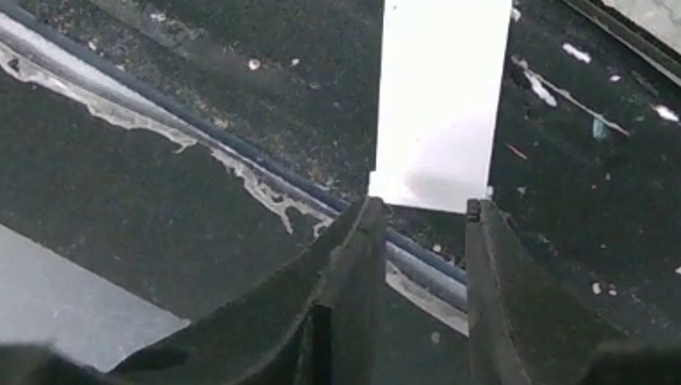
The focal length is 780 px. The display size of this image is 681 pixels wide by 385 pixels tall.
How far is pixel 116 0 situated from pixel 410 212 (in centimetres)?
7.6

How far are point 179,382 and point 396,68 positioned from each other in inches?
3.86

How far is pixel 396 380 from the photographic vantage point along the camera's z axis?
0.201m

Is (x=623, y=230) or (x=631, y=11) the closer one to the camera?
(x=631, y=11)

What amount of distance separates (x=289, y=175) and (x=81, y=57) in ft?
0.165

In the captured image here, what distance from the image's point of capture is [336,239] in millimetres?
119

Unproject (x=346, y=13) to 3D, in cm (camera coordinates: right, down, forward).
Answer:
(0.1, -3.5, 15.1)

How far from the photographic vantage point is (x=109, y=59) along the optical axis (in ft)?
0.556

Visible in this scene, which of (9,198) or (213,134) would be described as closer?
(213,134)

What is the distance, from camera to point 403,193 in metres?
0.170

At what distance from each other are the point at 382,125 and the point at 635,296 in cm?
7.2

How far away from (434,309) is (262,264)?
0.041 metres

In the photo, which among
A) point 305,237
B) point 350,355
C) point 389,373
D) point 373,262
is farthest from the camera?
point 389,373

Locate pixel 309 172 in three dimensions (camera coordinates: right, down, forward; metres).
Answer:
(-0.006, -0.005, 0.175)

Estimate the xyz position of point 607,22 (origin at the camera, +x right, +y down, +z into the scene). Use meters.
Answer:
(0.051, -0.032, 0.140)

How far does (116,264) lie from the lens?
7.86 inches

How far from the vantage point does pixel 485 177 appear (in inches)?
6.44

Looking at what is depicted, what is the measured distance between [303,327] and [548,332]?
26 mm

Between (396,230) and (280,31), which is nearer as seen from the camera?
(280,31)

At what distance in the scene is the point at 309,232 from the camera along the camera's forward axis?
0.581 ft

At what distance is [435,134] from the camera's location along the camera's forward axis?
15.9cm

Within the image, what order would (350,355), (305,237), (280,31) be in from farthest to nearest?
(305,237)
(280,31)
(350,355)

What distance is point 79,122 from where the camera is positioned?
0.578 ft
